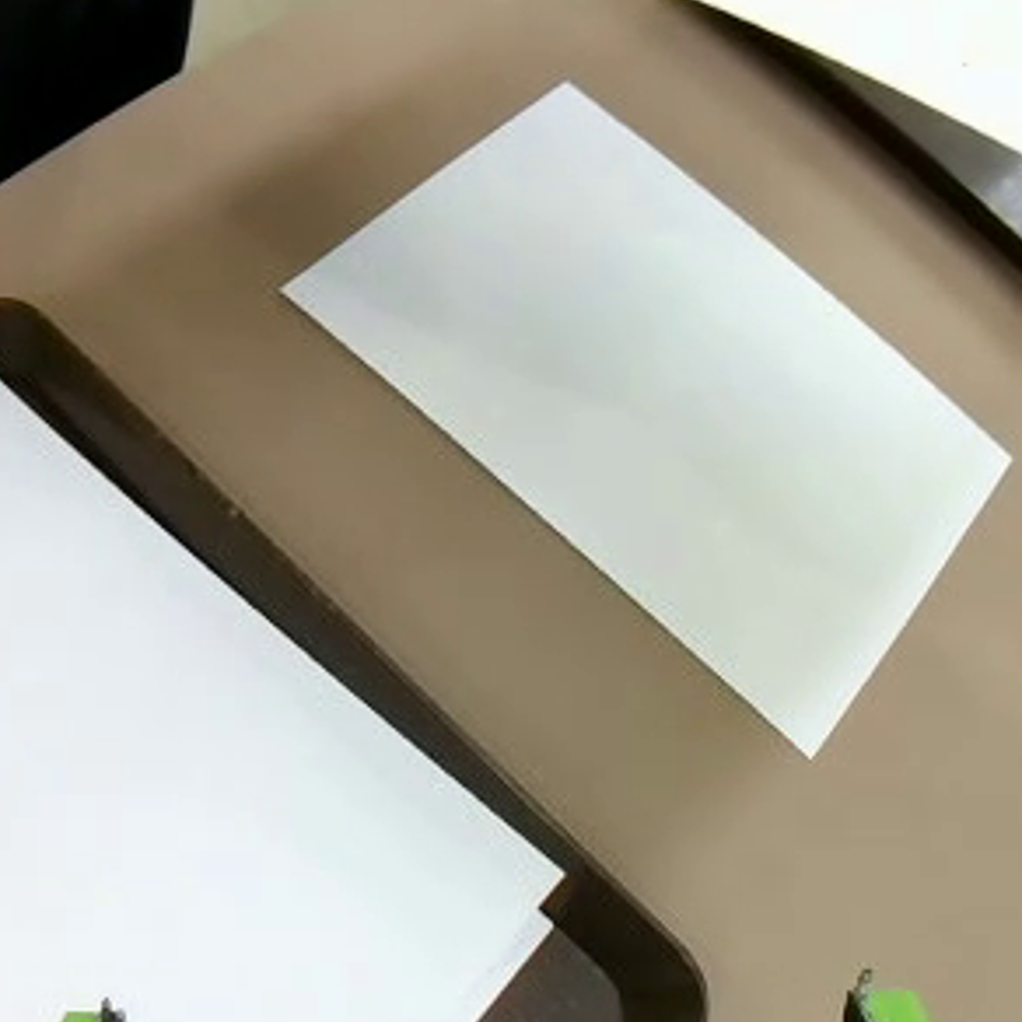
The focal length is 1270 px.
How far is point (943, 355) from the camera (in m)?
0.602
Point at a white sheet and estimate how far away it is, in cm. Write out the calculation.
Position in the image: (579, 313)
Edges: (427, 179), (912, 607)
Span in pixels = √((912 - 427)² + (607 - 179)²) = 647 px
Real span ≈ 29.6 cm
Distance = focal length · real span / span in pixels = 1270 · 29.6 / 647 = 58.1 cm
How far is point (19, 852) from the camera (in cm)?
41.2
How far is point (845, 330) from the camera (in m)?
0.591
